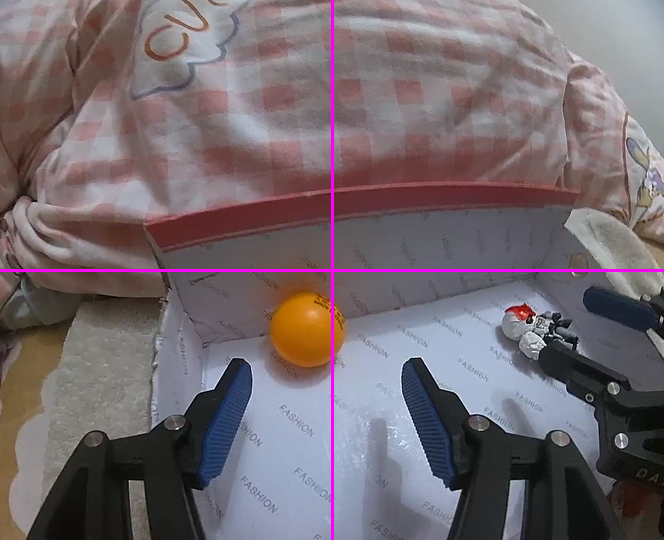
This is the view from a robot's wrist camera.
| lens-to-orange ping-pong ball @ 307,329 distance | 5.6 inches. |
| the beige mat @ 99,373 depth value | 5.7 inches. |
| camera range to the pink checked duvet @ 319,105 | 5.8 inches. |
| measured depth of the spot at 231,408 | 3.6 inches. |
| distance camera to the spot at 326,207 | 5.2 inches. |
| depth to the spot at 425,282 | 7.5 inches. |
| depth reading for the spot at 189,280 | 5.4 inches. |
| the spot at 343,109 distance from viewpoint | 5.9 inches. |
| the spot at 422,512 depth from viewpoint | 4.0 inches. |
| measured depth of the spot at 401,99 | 6.0 inches. |
